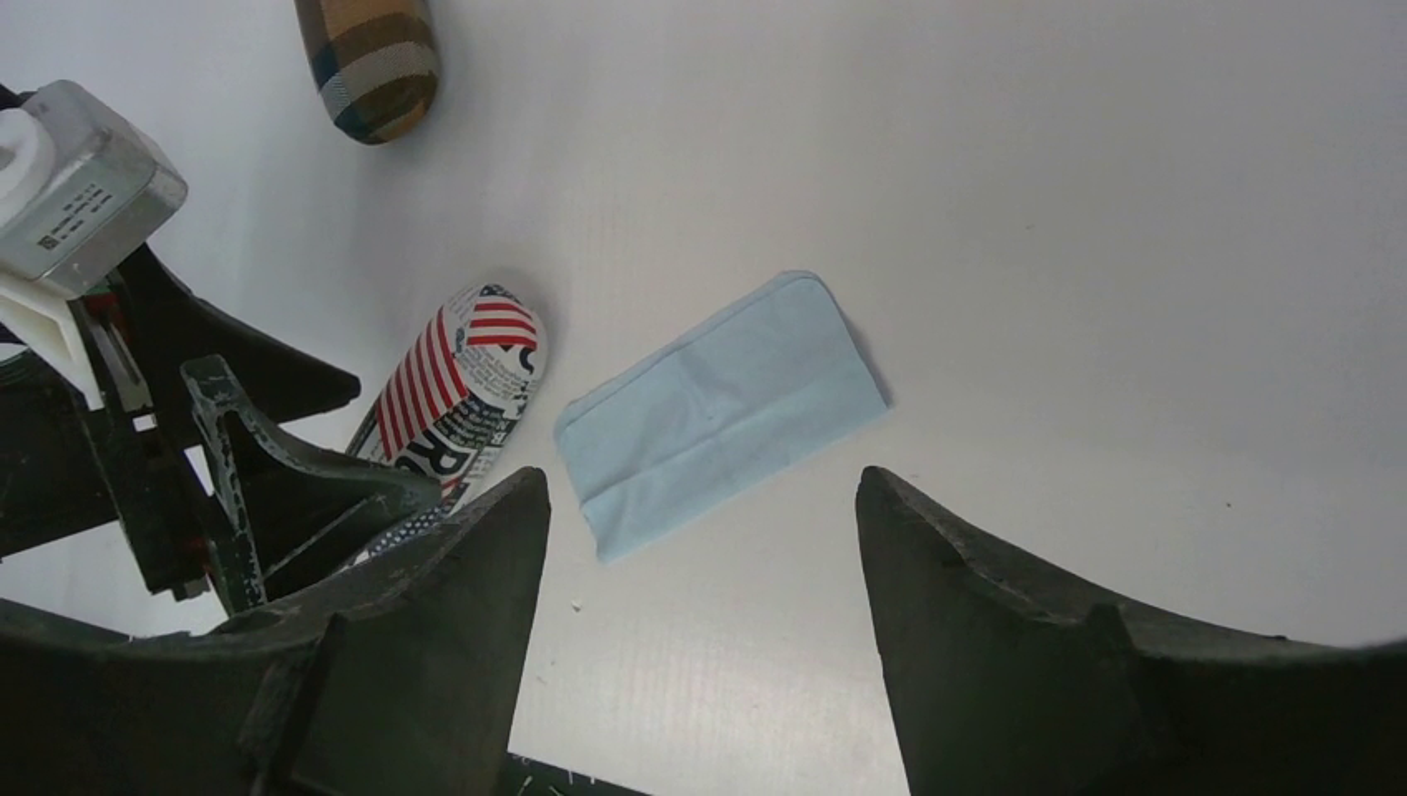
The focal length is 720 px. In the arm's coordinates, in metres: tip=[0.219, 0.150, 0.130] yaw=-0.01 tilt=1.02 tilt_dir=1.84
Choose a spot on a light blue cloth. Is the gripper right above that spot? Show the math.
Light blue cloth: at (754, 390)
Where the gripper would land: (841, 465)
Offset right in the picture ≈ -0.034 m
Offset up in the picture ≈ 0.029 m
Picture right, in the arm's axes = (cos(yaw), sin(yaw)) = (cos(-0.01), sin(-0.01)) = (1.000, -0.010)
Picture up, in the arm's axes = (-sin(yaw), cos(yaw)) = (0.010, 1.000)
Move = offset right * picture right + offset up * picture up = -0.034 * (1.000, -0.010) + 0.029 * (0.010, 1.000) = (-0.034, 0.029) m
New position = tip + move = (0.219, 0.150) + (-0.034, 0.029) = (0.185, 0.179) m
Distance to move = sqrt((-0.034)^2 + 0.029^2) = 0.045 m
Lined up (within 0.02 m)? 0.045 >= 0.02, so no
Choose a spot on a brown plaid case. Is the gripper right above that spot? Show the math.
Brown plaid case: at (369, 37)
Where the gripper would land: (841, 465)
Offset right in the picture ≈ -0.218 m
Offset up in the picture ≈ 0.202 m
Picture right, in the arm's axes = (cos(yaw), sin(yaw)) = (cos(-0.01), sin(-0.01)) = (1.000, -0.010)
Picture up, in the arm's axes = (-sin(yaw), cos(yaw)) = (0.010, 1.000)
Move = offset right * picture right + offset up * picture up = -0.218 * (1.000, -0.010) + 0.202 * (0.010, 1.000) = (-0.216, 0.204) m
New position = tip + move = (0.219, 0.150) + (-0.216, 0.204) = (0.003, 0.354) m
Distance to move = sqrt((-0.216)^2 + 0.204^2) = 0.297 m
Lined up (within 0.02 m)? 0.297 >= 0.02, so no
